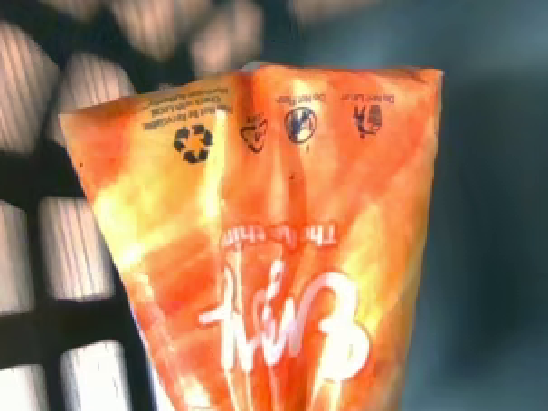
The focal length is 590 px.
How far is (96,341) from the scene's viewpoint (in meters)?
0.13

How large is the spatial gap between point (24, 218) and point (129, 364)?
41 mm

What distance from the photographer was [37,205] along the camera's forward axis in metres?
0.12

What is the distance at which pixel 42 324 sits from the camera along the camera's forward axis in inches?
4.59

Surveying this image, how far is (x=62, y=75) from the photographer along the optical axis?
11.7cm

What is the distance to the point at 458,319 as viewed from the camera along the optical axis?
0.14 metres

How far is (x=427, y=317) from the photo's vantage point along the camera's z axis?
0.481 feet

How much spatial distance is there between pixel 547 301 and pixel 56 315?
110 mm

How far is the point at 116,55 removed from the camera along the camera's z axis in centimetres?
12.3

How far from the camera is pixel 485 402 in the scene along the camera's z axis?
0.463 feet

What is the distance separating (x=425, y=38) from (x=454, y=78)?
0.039 feet

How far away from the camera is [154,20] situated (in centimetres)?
12.5

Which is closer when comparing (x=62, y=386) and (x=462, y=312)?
(x=62, y=386)

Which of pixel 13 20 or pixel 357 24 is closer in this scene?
pixel 13 20

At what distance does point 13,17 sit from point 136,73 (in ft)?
0.09

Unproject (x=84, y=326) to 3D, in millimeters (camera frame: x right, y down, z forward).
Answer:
(-41, 26, 125)

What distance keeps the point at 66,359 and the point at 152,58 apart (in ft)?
0.22

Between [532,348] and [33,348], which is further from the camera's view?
[532,348]

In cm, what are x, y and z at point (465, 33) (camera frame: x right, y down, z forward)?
(4.5, -4.0, 14.1)

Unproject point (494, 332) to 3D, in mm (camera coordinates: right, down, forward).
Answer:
(54, 31, 140)
